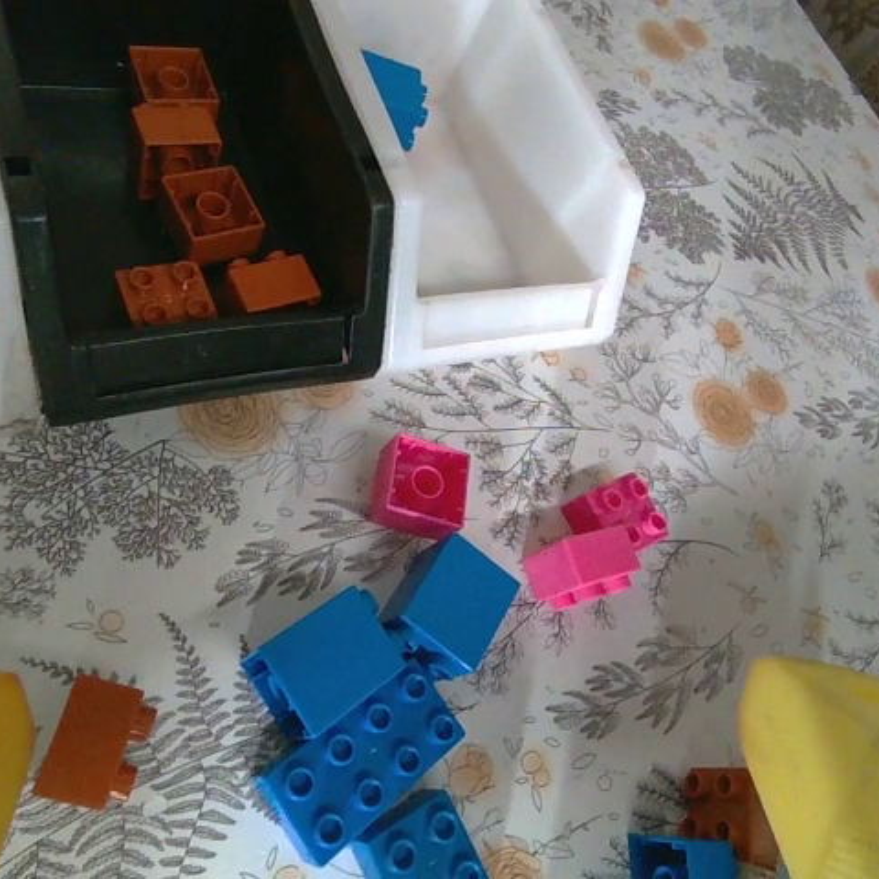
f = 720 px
Splitting the picture with one vertical line so the orange-brown brick seen at [85, 770] and the blue brick seen at [347, 777] land on different sides, which side gets the blue brick seen at [347, 777]: right or left? Answer: Right
Moving a pointer leftward across the image, is the blue brick seen at [347, 777] reached after the orange-brown brick seen at [85, 770]? Answer: No
Rotate this image 180 degrees: would the orange-brown brick seen at [85, 770] then appear higher than the magenta-pink brick seen at [423, 477]? Answer: Yes
